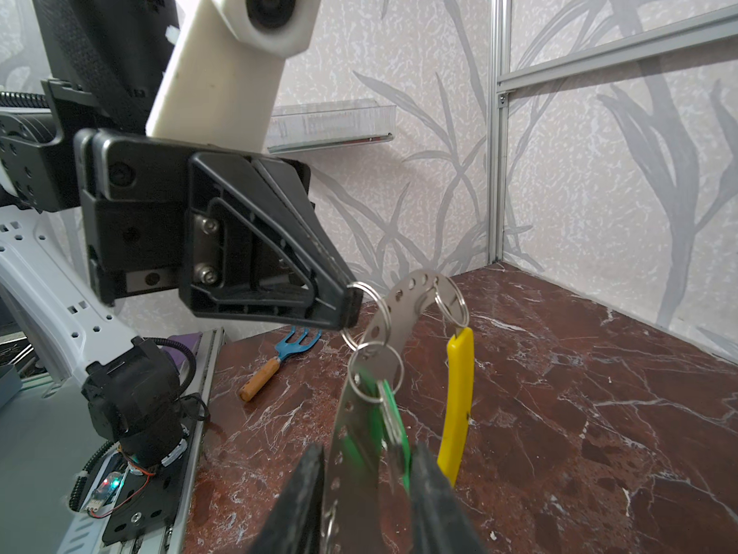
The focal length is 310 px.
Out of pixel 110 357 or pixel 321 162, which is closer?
pixel 110 357

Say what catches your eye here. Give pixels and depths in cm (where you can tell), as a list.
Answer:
- keyring [386,311]
- blue hand fork [288,352]: 57.5 cm
- yellow sleeve [457,398]

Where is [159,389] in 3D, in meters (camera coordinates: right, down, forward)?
(-0.244, 0.122, 0.356)

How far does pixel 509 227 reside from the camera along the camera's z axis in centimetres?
81.9

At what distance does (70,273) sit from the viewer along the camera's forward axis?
351 millimetres

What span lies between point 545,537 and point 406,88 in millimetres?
728

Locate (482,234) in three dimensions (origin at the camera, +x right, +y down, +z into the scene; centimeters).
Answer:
(31.0, -10.8, 86.5)

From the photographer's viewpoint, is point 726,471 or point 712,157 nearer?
point 726,471

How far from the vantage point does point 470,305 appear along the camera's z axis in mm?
647

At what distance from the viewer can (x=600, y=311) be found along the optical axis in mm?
569

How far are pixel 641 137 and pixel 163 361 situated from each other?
76.1 centimetres

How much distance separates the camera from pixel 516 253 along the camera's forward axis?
0.82 meters

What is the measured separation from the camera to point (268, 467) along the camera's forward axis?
0.38 m

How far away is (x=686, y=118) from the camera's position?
454mm

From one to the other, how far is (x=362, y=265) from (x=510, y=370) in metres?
0.41

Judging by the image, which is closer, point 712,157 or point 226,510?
point 226,510

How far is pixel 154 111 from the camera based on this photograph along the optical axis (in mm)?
125

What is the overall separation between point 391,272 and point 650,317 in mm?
510
